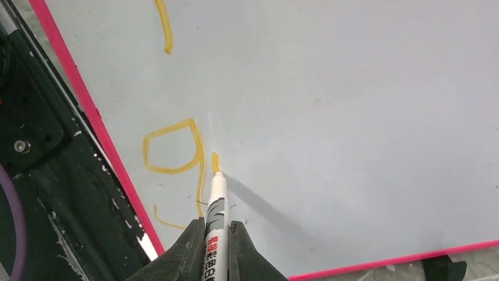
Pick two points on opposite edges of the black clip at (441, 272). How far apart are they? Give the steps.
Real size: about 2.8 cm
Edges: (424, 267), (462, 280)
Size in pixels = sqrt((462 - 424)^2 + (280 - 267)^2) = 40 px
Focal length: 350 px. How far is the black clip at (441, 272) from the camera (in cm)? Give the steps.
Distance = focal length * real size / size in pixels = 350 * 2.8 / 40 = 24.5 cm
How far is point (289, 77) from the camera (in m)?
0.154
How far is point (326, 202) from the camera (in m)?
0.206
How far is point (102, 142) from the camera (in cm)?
16.8
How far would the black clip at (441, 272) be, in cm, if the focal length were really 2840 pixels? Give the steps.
Distance = focal length * real size / size in pixels = 2840 * 2.8 / 40 = 198.8 cm
